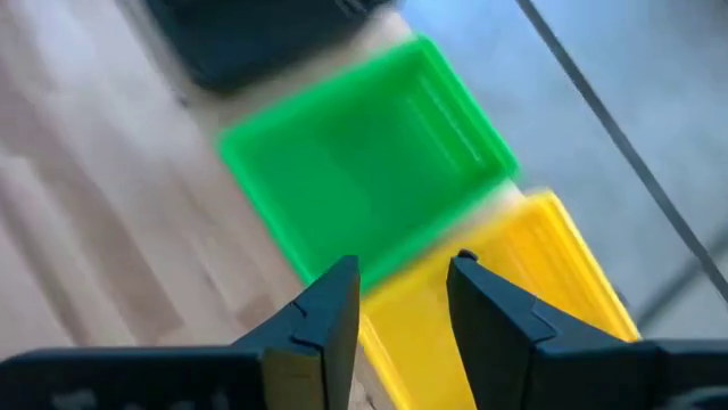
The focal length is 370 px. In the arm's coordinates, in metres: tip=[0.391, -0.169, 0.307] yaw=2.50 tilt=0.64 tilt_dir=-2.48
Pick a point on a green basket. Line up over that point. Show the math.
Green basket: pixel (421, 161)
Where the gripper would land: (324, 291)
Error right in the image ≈ 0.079 m
Error up in the image ≈ 0.119 m
Image right, in the arm's axes = (cos(yaw), sin(yaw)) = (cos(2.50), sin(2.50)) = (-0.801, 0.598)
Image up, in the arm's axes = (-sin(yaw), cos(yaw)) = (-0.598, -0.801)
Move = error right · image right + error up · image up = 0.079 · (-0.801, 0.598) + 0.119 · (-0.598, -0.801) = (-0.134, -0.048) m
Target = tip + move = (0.391, -0.169) + (-0.134, -0.048) = (0.257, -0.217) m
Length of the move = √((-0.134)² + (-0.048)²) = 0.142 m
Lined up before the move (within 0.02 m)? 0.142 ≥ 0.02, so no
